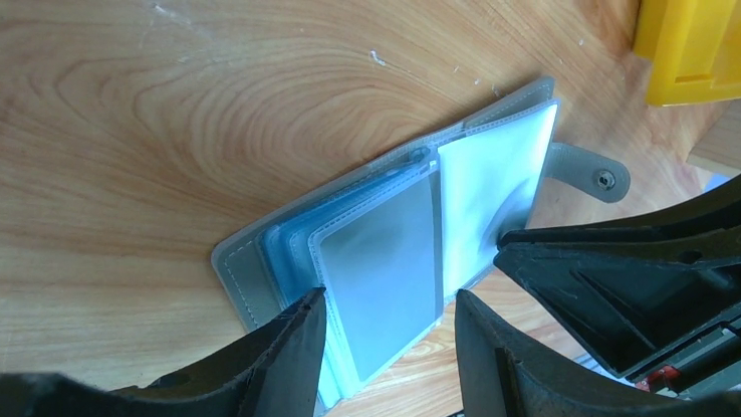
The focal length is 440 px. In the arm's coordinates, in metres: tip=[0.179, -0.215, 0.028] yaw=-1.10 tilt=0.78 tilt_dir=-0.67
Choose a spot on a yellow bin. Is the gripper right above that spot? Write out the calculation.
Yellow bin: at (726, 47)
Going straight down, the gripper lands at: (359, 274)
Gap right in the image ≈ 0.215 m
Gap up in the image ≈ 0.061 m
Image right, in the arm's axes = (cos(yaw), sin(yaw)) = (cos(-1.10), sin(-1.10)) = (0.454, -0.891)
Image up, in the arm's axes = (-sin(yaw), cos(yaw)) = (0.891, 0.454)
Move = gap right × image right + gap up × image up = 0.215 × (0.454, -0.891) + 0.061 × (0.891, 0.454) = (0.152, -0.164) m
New position = tip + move = (0.179, -0.215) + (0.152, -0.164) = (0.331, -0.379) m
Distance to move = √(0.152² + (-0.164)²) = 0.224 m
Lined up (within 0.02 m)? 0.224 ≥ 0.02, so no
